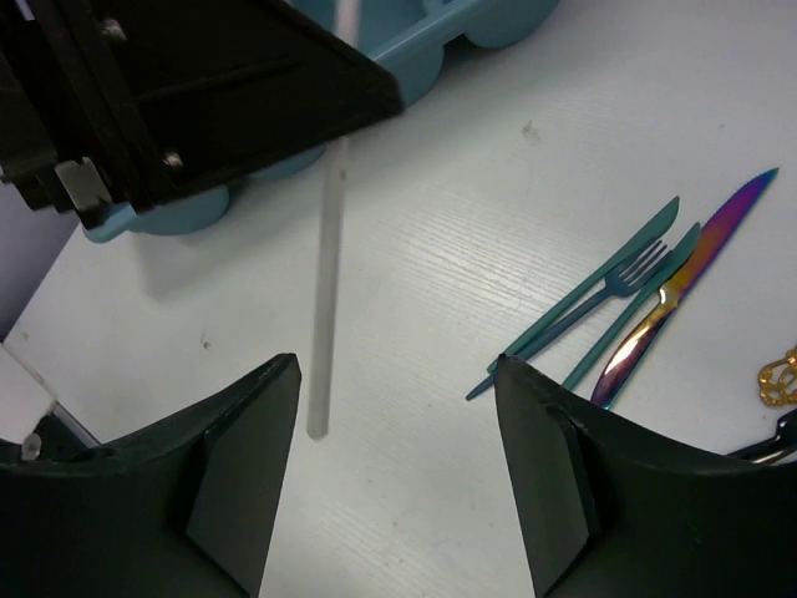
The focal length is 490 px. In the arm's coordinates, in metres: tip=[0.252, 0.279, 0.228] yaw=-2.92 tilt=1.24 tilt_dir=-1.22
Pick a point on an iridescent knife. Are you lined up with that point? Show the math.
Iridescent knife: pixel (729, 217)
Going straight down, the gripper lands at: (511, 431)
Gap right in the picture ≈ 0.163 m
Gap up in the picture ≈ 0.137 m
Picture right, in the arm's axes = (cos(yaw), sin(yaw)) = (cos(-2.92), sin(-2.92)) = (-0.976, -0.220)
Picture up, in the arm's axes = (-sin(yaw), cos(yaw)) = (0.220, -0.976)
Move = gap right × picture right + gap up × picture up = 0.163 × (-0.976, -0.220) + 0.137 × (0.220, -0.976) = (-0.129, -0.170) m
New position = tip + move = (0.252, 0.279) + (-0.129, -0.170) = (0.123, 0.109) m
Length of the move = √((-0.129)² + (-0.170)²) = 0.213 m
Lined up (within 0.02 m)? 0.213 ≥ 0.02, so no
